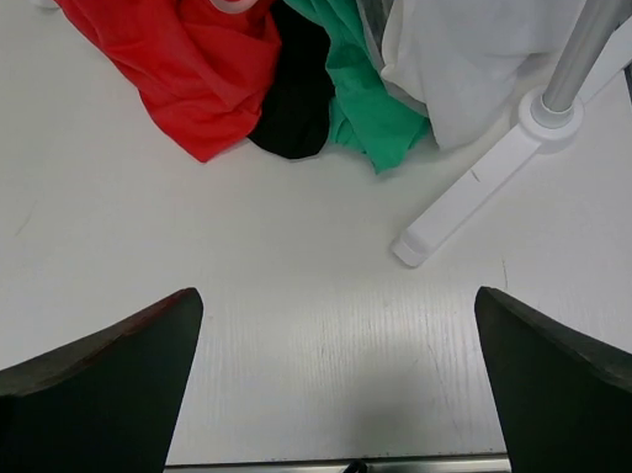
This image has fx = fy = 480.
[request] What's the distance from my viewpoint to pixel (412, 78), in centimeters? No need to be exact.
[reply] 31 cm.
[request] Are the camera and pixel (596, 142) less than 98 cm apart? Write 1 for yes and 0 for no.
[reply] 1
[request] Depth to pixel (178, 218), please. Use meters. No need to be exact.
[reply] 0.48 m.
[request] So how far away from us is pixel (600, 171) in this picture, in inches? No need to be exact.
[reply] 17 in.
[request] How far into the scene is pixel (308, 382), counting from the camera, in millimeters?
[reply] 416 mm.
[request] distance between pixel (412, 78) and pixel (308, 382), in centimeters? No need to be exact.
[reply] 26 cm.
